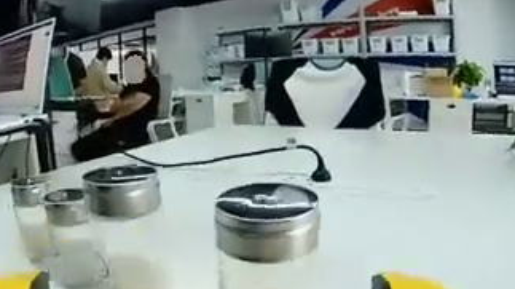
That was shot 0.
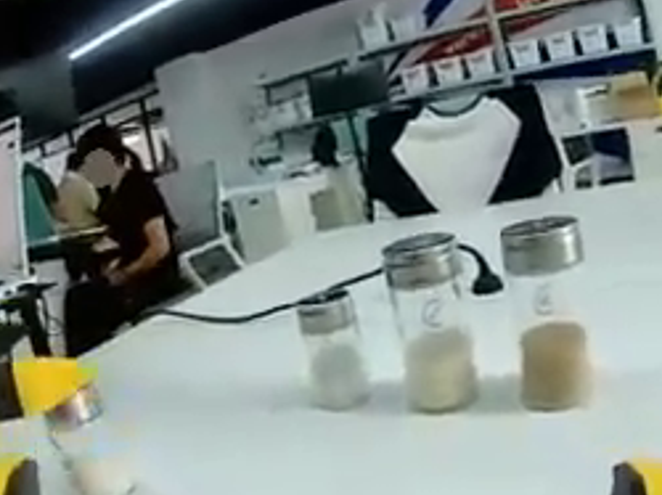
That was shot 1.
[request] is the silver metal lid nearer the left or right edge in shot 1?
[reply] Right
